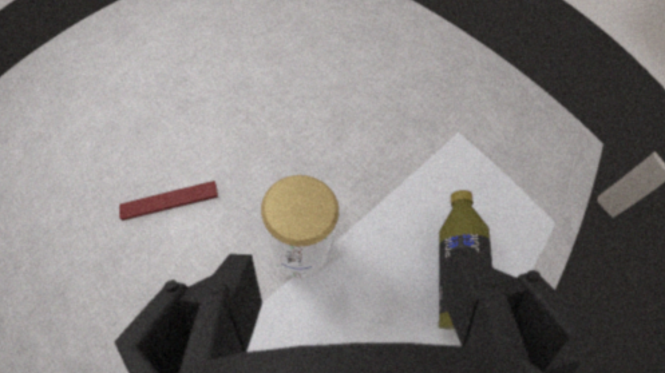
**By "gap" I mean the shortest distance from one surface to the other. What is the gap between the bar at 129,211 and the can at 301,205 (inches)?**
3.6 in

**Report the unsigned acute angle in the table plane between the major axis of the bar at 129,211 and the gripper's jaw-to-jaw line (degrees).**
19°

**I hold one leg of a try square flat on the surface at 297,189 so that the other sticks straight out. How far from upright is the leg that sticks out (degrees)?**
0°

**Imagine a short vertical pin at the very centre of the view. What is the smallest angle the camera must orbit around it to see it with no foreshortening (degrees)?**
60°

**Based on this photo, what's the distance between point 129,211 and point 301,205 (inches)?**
10.1 in

